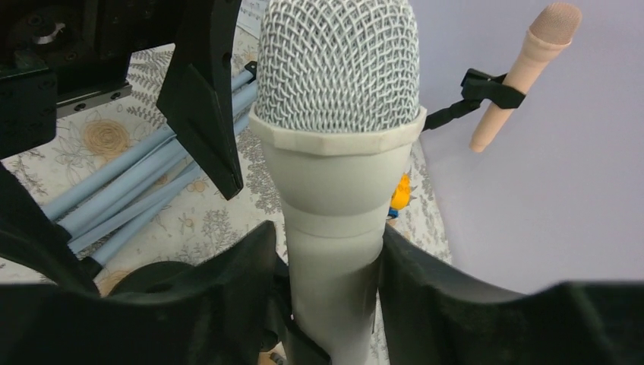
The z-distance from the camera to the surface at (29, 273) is 25.5 cm.
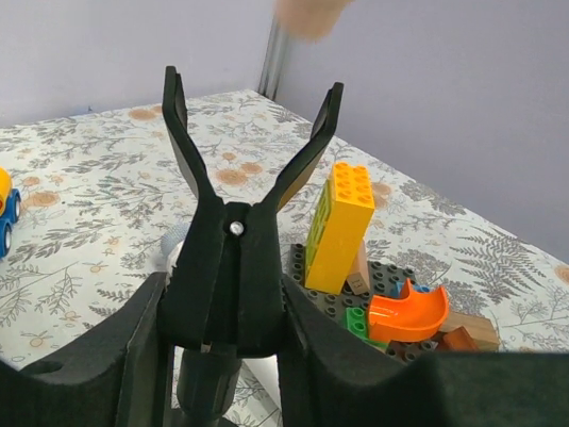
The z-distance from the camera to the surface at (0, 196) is 34.1 cm.
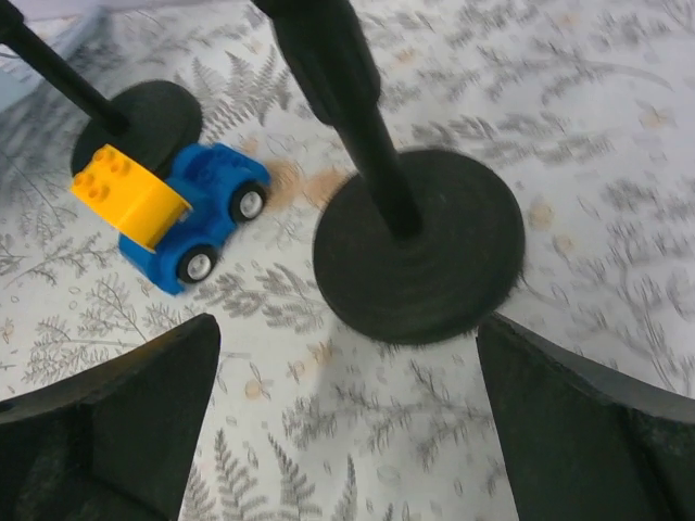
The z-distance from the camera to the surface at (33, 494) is 6.3 cm.
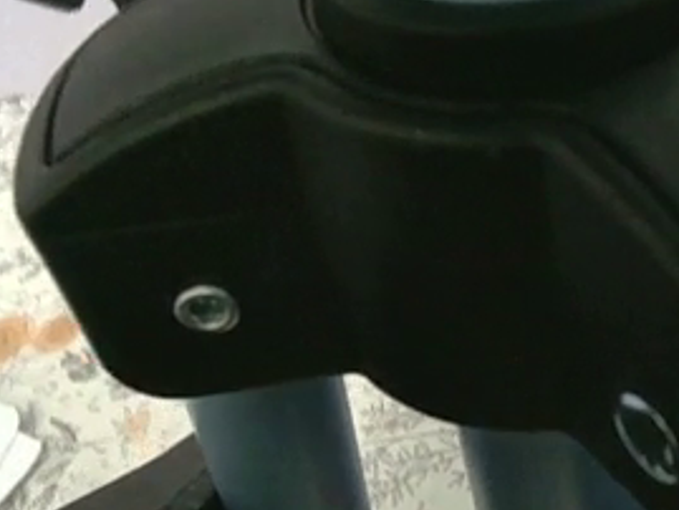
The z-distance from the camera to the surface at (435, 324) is 7.6 cm.
